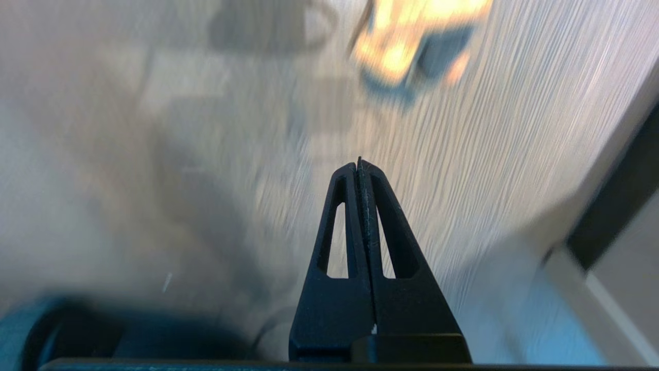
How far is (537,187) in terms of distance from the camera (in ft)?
1.356

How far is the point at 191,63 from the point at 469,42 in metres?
0.242

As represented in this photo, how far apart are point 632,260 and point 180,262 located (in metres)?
0.558

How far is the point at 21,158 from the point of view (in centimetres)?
30.6

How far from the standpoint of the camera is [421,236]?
46.1 centimetres

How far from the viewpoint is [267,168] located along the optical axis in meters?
0.349

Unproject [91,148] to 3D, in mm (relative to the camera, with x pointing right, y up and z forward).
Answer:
(-224, 34, 309)

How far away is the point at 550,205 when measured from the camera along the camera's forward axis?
43.9cm

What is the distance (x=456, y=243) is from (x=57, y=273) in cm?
54.0

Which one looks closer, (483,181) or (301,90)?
(301,90)

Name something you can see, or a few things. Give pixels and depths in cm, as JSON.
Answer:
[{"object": "cloth", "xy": [412, 47], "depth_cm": 28.7}]

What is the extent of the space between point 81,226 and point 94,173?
3.36 inches

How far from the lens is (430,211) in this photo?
0.429 meters

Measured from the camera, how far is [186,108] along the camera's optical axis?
0.296m

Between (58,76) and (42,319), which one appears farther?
(42,319)

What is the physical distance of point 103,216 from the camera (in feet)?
1.193

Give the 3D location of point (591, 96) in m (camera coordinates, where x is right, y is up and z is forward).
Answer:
(0.269, 0.091, 0.331)

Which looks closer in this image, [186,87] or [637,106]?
[186,87]
